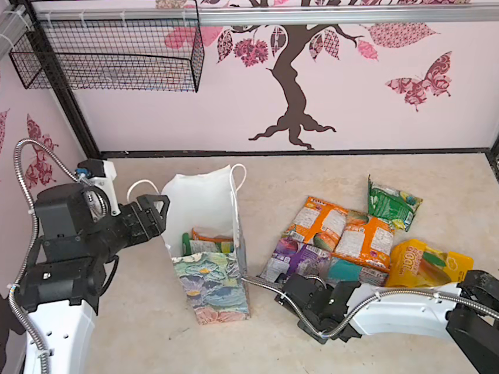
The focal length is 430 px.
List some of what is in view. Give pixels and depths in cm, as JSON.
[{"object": "green snack bag", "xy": [399, 208], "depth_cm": 105.7}, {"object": "black wire basket", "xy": [167, 58], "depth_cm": 83.0}]
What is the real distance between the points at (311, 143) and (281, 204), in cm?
24.6
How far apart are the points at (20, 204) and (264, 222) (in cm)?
63.4
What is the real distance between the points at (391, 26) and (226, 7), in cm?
38.8
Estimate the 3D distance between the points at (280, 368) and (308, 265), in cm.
22.7
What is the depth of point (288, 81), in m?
1.108
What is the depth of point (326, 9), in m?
0.946
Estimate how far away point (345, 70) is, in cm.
108.5
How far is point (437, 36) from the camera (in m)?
1.023
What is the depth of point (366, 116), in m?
1.207
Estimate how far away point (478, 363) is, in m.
0.495
